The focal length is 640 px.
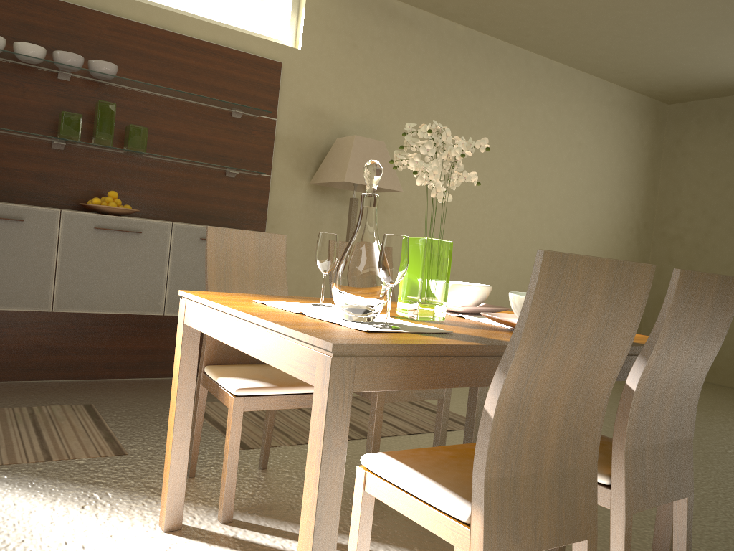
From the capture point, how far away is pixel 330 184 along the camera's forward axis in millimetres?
4783

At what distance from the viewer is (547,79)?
6080 mm

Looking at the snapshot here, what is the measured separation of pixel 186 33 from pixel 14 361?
2318 mm

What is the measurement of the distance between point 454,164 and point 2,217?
11.6 feet

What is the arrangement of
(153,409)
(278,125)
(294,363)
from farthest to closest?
(278,125) > (153,409) > (294,363)

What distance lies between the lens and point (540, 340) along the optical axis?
4.07 feet

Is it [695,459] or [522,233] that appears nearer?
[695,459]

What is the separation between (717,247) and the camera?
6636mm

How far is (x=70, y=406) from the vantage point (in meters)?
3.37

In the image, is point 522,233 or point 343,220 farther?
point 522,233

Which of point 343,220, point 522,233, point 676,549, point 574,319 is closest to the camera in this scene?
point 574,319

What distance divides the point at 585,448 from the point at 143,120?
138 inches

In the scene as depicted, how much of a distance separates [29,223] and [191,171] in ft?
3.65

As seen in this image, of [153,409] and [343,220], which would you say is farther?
[343,220]

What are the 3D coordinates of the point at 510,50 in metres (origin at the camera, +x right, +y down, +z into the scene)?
(1.30, -2.04, 5.78)

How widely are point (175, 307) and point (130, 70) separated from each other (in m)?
1.50

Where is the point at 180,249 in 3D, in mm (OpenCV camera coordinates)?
(-1138, -160, 3889)

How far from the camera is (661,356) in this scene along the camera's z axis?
1.60 meters

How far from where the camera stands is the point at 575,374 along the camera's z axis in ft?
4.42

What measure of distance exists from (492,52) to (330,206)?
2.16m

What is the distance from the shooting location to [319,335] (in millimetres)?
1363

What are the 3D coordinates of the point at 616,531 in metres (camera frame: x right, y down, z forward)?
(0.63, 0.65, 1.61)

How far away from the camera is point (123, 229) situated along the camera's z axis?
3.69m
